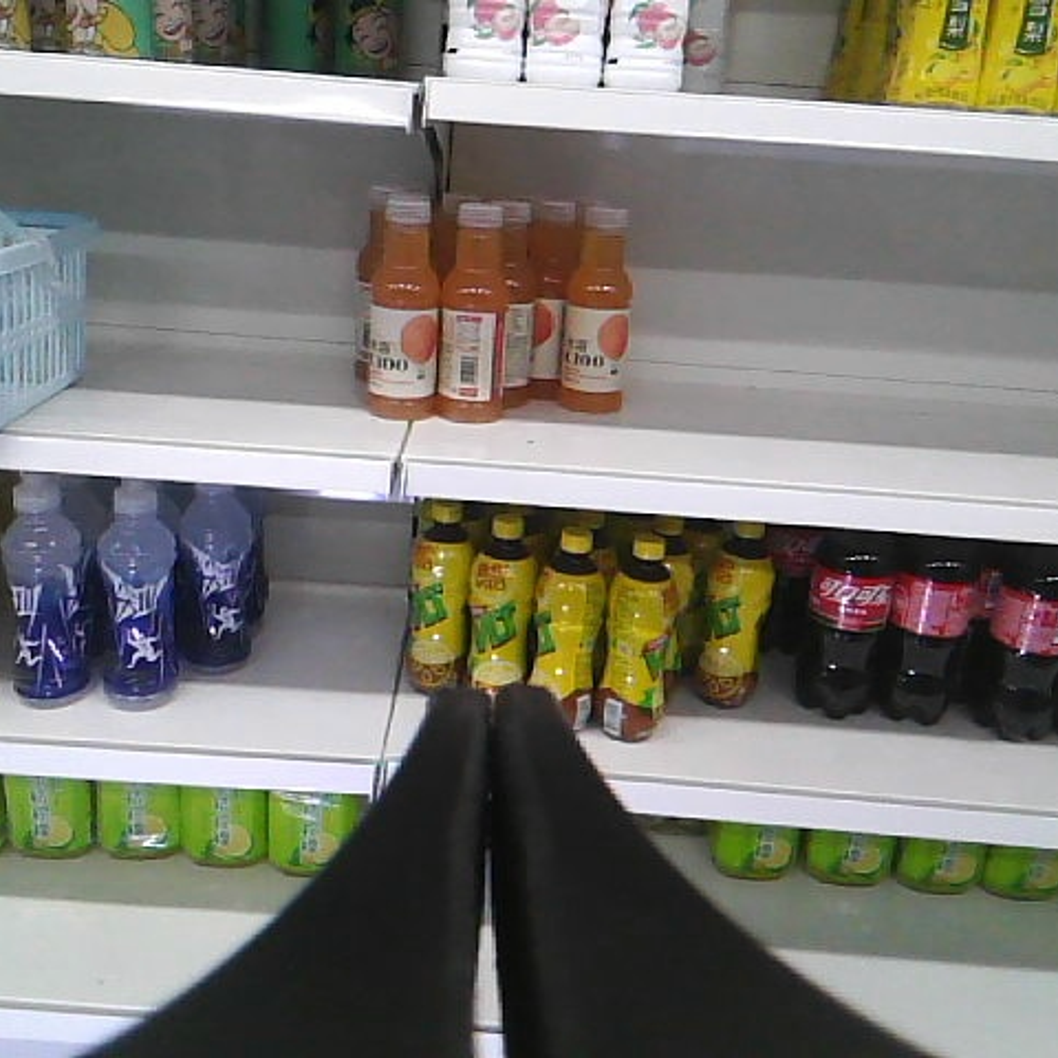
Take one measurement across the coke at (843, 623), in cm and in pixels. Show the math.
True span ~ 6.2 cm
Edge pixels: (813, 618), (880, 630)
Apparent span = sqrt((880 - 813)**2 + (630 - 618)**2) = 68 px
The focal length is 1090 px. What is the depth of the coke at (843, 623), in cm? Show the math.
Distance = focal length * true span / apparent span = 1090 * 6.2 / 68 = 99.4 cm
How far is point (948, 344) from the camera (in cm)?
115.7
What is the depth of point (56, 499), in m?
0.979
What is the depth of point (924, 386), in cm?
116.5
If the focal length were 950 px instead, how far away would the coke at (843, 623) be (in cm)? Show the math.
Distance = focal length * true span / apparent span = 950 * 6.2 / 68 = 86.6 cm
